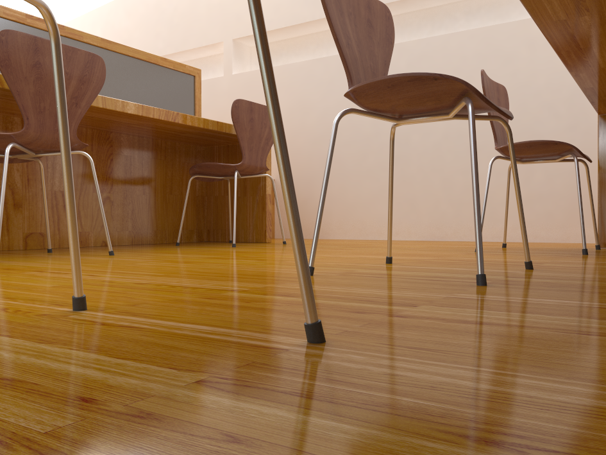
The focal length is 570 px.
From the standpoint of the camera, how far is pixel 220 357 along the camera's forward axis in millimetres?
478

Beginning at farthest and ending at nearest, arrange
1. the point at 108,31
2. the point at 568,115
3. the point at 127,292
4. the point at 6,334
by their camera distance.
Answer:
the point at 108,31 → the point at 568,115 → the point at 127,292 → the point at 6,334

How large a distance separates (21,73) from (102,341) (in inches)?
57.1

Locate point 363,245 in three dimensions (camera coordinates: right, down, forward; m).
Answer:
(0.29, 0.09, 2.75)

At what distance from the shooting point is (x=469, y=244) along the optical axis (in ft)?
9.16

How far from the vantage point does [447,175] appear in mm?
3333

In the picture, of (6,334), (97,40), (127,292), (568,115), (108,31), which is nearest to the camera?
(6,334)

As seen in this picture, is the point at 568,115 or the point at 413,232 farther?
the point at 413,232

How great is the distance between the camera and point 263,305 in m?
0.78

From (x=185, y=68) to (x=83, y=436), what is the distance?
3.17m

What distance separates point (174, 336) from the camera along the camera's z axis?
0.56 metres

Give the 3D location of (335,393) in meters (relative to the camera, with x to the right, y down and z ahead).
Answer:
(0.02, 0.11, 0.38)

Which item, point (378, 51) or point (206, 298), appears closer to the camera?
point (206, 298)

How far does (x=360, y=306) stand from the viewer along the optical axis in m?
0.76

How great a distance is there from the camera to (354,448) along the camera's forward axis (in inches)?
11.2

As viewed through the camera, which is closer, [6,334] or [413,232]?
[6,334]

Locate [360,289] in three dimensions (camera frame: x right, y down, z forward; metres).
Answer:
(0.10, 0.10, 0.96)

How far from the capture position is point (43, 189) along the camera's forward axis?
2.11m

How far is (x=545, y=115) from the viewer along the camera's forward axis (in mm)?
3044

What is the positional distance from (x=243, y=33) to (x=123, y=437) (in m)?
4.15

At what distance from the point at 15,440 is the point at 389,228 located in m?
1.30

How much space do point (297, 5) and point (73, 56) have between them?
2.38 meters

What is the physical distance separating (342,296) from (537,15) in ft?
2.66
